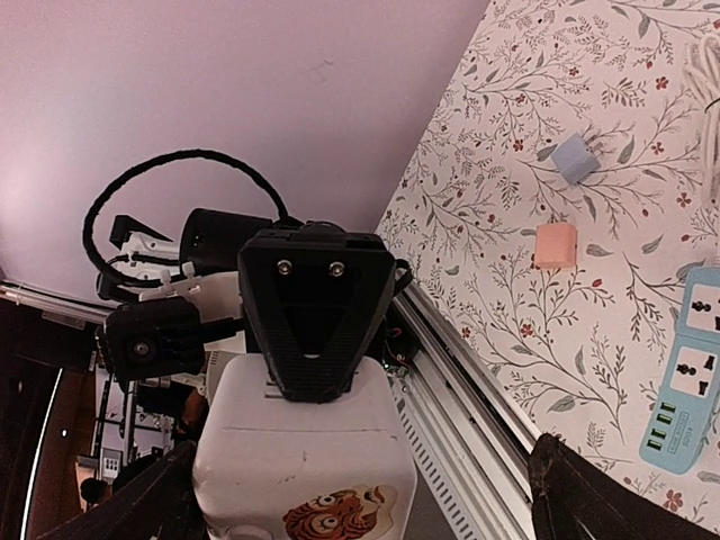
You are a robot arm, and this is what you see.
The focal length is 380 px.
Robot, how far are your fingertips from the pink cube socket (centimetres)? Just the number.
33.6
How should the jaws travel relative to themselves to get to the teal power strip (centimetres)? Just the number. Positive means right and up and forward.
[+23.3, -12.0, +6.5]
